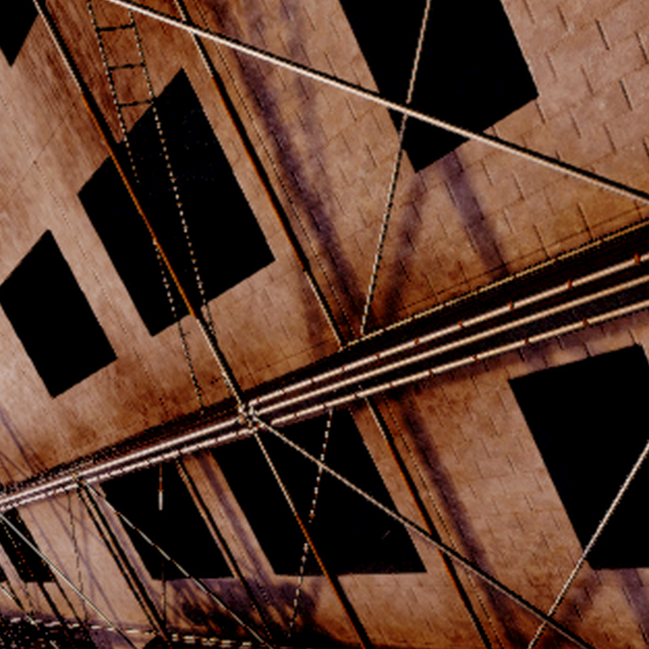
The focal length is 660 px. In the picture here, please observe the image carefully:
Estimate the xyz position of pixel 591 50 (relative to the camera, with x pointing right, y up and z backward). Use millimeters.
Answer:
(1779, 1788, -5019)

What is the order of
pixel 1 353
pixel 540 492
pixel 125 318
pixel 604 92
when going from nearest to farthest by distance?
pixel 604 92, pixel 540 492, pixel 125 318, pixel 1 353

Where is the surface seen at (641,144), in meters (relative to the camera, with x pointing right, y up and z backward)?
(2.14, 1.17, -4.99)

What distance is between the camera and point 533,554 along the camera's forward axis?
656 cm

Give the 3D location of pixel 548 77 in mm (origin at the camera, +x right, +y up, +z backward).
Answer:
(1566, 1696, -5232)

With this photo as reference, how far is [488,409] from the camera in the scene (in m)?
6.37

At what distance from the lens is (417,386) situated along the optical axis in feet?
22.3

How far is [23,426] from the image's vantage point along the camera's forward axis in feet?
44.1

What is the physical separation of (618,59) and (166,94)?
478cm

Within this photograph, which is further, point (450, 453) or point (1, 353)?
point (1, 353)

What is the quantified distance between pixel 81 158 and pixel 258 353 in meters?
3.58

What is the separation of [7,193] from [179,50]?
4759 millimetres

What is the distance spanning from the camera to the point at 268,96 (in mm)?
6802

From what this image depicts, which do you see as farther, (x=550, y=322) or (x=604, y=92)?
(x=550, y=322)

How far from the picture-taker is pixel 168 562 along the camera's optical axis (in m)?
13.0

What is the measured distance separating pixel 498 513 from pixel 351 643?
3.72 m

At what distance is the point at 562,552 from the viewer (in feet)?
20.8

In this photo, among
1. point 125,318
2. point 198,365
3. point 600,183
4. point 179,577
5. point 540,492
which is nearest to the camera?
point 600,183

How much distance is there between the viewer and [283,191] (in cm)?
706

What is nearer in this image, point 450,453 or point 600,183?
point 600,183

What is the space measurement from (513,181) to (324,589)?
19.7 feet

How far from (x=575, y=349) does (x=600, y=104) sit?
6.00 feet

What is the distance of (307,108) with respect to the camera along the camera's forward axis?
6567 mm
